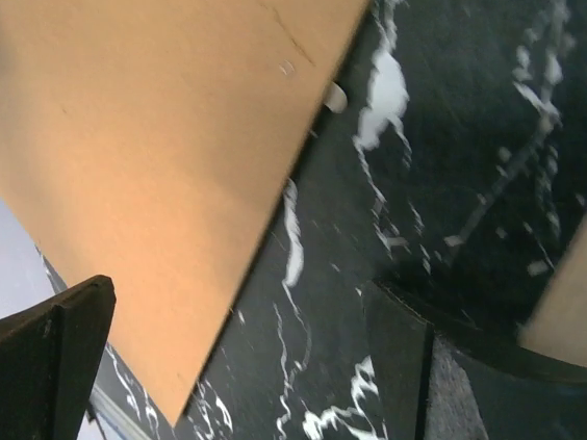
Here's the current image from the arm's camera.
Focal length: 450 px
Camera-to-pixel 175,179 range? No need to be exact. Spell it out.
Two hundred six millimetres
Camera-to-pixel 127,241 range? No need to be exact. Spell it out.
Two hundred sixty-eight millimetres
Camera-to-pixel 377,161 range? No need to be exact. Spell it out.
One hundred thirty-four millimetres
